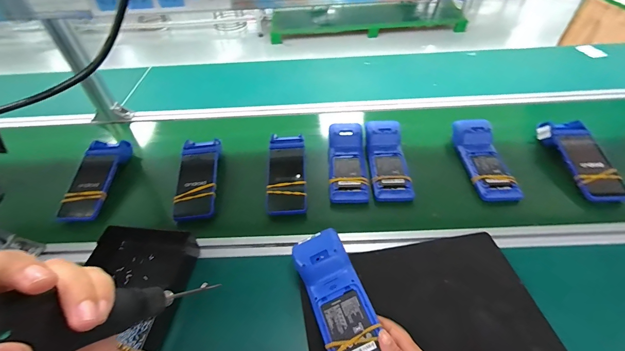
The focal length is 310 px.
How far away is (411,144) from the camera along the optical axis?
31.30 inches

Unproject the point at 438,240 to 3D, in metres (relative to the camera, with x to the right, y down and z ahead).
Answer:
(0.222, 0.114, 0.551)

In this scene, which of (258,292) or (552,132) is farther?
(552,132)

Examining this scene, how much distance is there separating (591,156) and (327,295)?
0.631 metres

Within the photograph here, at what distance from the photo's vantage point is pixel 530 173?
763 millimetres

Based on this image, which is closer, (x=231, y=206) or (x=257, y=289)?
(x=257, y=289)

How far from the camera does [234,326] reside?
487 mm

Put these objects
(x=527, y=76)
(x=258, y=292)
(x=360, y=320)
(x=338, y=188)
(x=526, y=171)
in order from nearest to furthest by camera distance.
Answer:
1. (x=360, y=320)
2. (x=258, y=292)
3. (x=338, y=188)
4. (x=526, y=171)
5. (x=527, y=76)

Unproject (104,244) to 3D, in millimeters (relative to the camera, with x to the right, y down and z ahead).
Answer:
(-354, 118, 535)

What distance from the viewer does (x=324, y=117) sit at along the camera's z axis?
2.851 feet

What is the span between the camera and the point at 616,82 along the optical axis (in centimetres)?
94.0

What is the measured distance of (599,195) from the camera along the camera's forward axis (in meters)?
0.605

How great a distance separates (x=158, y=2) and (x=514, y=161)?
2.713 ft

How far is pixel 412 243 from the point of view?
557 millimetres

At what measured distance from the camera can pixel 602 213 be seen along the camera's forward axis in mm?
655

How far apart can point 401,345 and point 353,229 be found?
0.250 meters

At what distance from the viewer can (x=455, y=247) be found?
53.5cm

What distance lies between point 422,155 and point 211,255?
529mm

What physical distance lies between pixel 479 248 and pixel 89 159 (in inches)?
31.63

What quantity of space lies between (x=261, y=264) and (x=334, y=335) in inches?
7.14

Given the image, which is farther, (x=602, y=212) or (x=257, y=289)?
(x=602, y=212)

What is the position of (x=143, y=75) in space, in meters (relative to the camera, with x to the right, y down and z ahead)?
(-0.567, -0.336, 1.053)

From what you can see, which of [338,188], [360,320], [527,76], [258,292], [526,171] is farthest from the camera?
[527,76]
